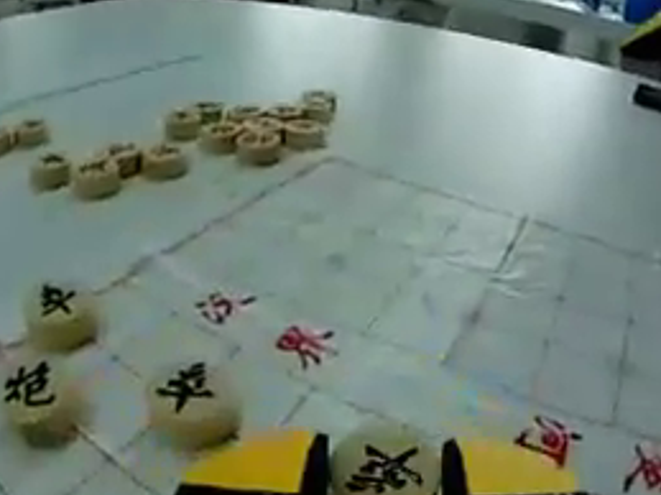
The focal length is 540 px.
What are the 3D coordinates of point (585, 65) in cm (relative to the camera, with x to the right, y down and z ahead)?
(37.6, -26.4, 69.7)

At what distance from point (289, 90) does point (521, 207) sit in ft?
0.792

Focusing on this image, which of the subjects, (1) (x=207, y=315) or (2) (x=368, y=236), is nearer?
(1) (x=207, y=315)

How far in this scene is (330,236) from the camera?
0.247 metres

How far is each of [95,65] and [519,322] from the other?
0.485 m

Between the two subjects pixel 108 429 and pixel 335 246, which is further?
pixel 335 246

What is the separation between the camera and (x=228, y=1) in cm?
96.8

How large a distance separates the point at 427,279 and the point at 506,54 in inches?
22.96

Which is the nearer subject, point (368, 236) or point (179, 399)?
point (179, 399)

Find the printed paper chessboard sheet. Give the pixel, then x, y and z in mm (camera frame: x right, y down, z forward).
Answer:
[534, 299], at (84, 23, 211)

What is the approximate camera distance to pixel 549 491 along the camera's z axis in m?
0.082

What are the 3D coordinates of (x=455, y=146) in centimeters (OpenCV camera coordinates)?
(8.5, -6.8, 35.5)

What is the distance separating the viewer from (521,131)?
0.395 metres

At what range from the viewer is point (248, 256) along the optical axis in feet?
0.745

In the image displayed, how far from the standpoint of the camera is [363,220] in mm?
261

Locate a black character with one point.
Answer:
(386,473)

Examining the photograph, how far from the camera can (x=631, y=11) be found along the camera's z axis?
1789mm

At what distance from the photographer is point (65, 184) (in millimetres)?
272

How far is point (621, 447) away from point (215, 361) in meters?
0.134
